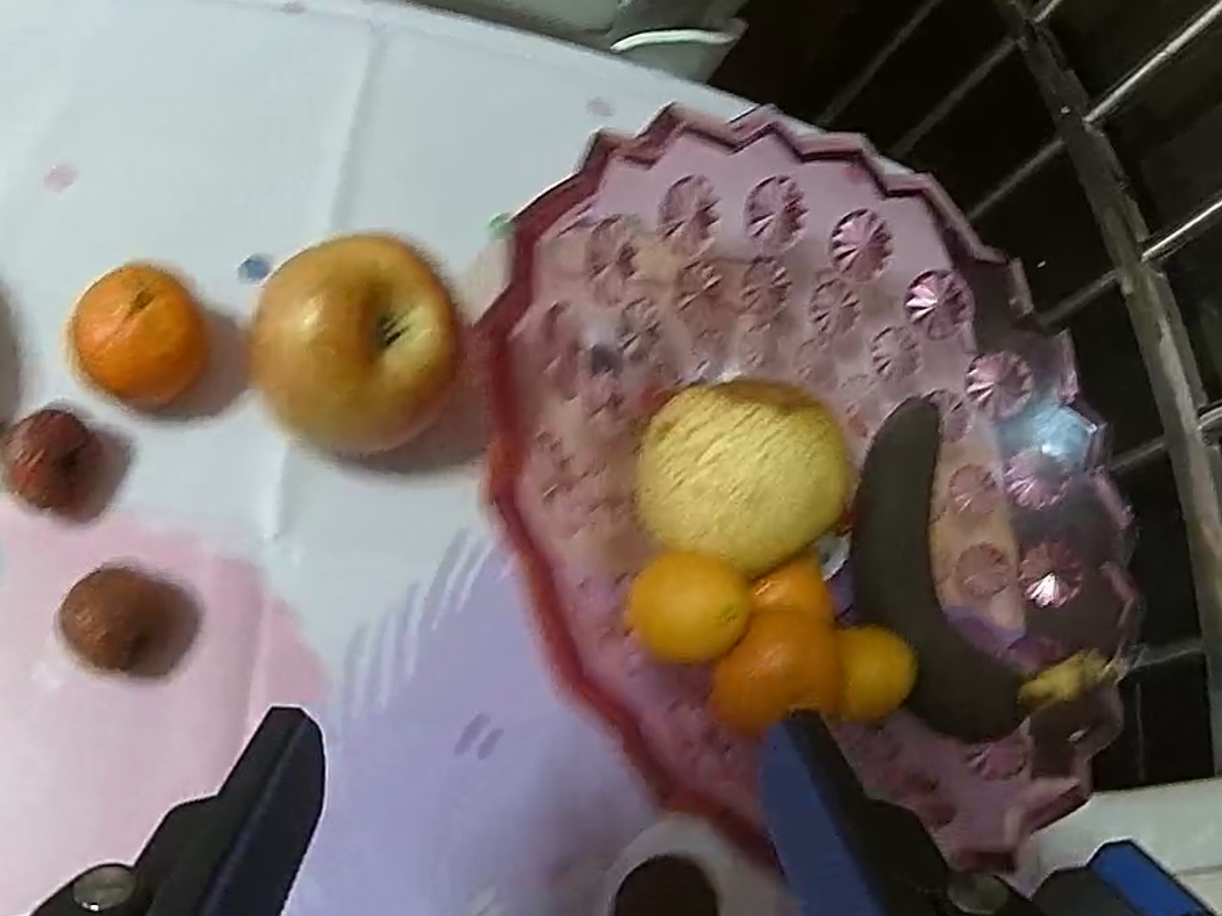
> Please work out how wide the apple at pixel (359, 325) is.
It measures about 2.4 inches.
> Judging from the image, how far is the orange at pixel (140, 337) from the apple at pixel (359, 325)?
My estimate is 2.7 inches.
